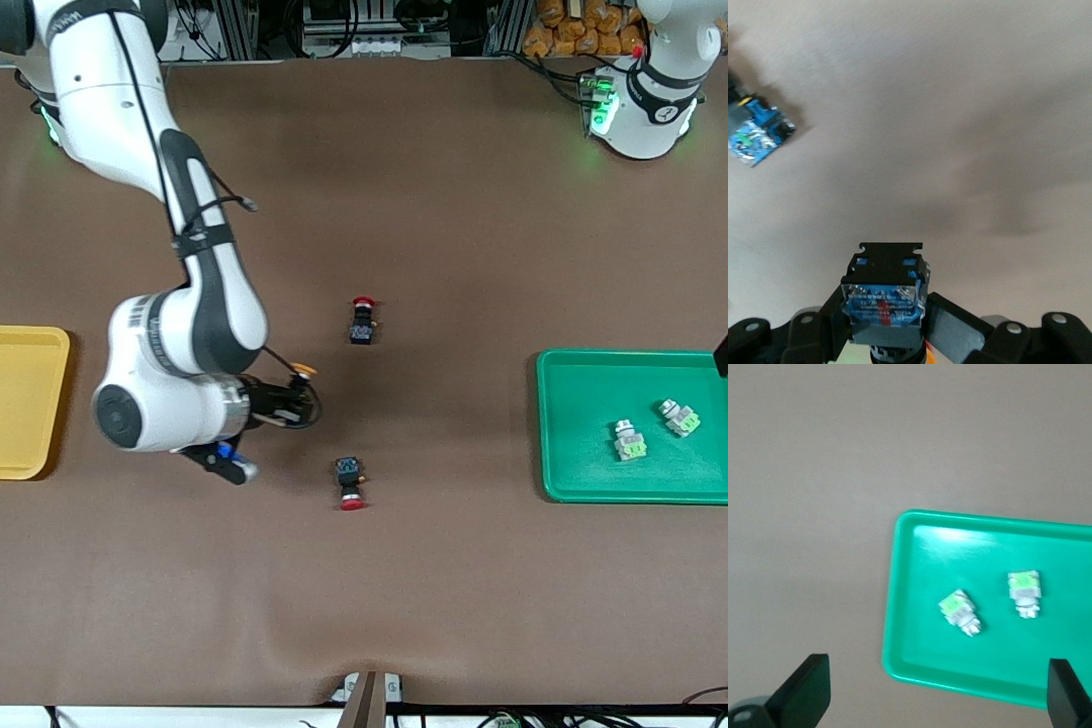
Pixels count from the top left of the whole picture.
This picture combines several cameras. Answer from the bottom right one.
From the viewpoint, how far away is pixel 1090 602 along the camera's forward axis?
481mm

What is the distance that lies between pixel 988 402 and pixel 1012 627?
0.327 meters

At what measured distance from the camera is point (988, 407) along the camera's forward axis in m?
0.523

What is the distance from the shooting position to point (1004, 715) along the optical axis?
52.6 centimetres

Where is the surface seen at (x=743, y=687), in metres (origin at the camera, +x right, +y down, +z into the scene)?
(-0.278, 0.239, 0.674)

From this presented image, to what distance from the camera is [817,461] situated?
0.617 metres

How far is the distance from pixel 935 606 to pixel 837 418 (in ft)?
1.093

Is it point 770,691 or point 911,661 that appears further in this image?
point 770,691

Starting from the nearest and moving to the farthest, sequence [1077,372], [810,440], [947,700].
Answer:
[1077,372]
[947,700]
[810,440]

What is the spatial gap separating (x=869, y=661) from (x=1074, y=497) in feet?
1.294

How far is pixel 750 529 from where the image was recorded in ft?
2.170

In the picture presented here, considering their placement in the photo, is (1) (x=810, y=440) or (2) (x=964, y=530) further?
(1) (x=810, y=440)

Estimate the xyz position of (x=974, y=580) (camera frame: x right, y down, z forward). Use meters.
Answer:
(0.095, 0.051, 0.536)

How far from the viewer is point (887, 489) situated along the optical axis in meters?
0.578

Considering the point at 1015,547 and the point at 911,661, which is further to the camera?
the point at 911,661

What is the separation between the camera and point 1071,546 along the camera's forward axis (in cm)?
48.8

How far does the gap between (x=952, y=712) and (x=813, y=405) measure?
524 millimetres

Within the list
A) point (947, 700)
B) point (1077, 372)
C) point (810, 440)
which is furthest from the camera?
point (810, 440)

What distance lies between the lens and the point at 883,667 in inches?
22.80

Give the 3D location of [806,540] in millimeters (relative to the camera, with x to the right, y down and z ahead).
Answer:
(-165, -10, 627)

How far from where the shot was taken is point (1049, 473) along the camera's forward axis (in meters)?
0.497

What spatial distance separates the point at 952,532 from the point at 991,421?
0.169 metres

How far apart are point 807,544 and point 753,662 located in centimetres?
22.3
